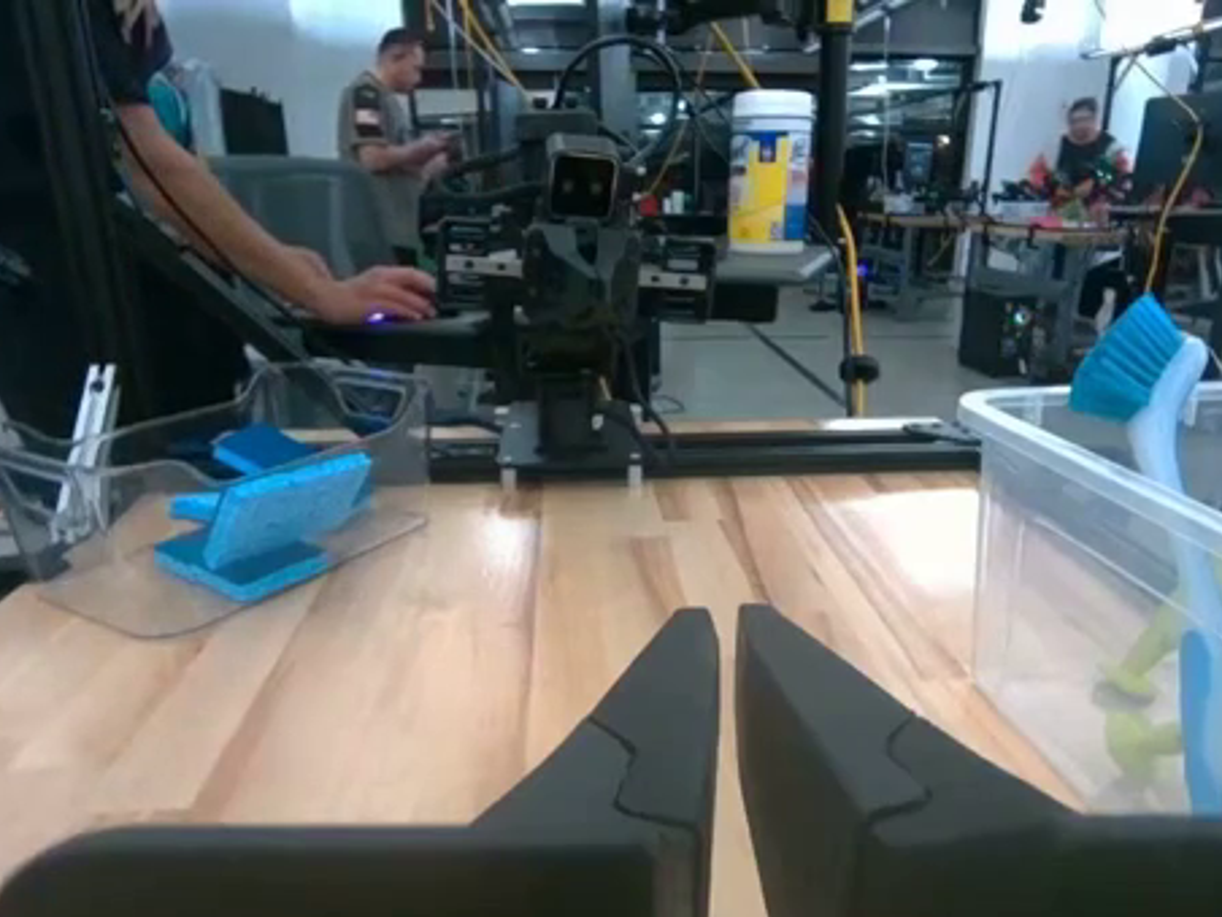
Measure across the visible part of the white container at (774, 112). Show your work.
Physical size ≈ 10.3 cm
Edges: (731, 170), (806, 173)
Apparent size = sqrt((806 - 731)^2 + (173 - 170)^2) = 75 px
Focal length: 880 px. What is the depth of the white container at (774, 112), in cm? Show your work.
Depth = focal length * physical size / apparent size = 880 * 10.3 / 75 = 120.9 cm
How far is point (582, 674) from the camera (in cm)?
46.3
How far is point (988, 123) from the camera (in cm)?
554.1
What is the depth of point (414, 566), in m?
0.59
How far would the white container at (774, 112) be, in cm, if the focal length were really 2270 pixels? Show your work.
Depth = focal length * physical size / apparent size = 2270 * 10.3 / 75 = 311.7 cm
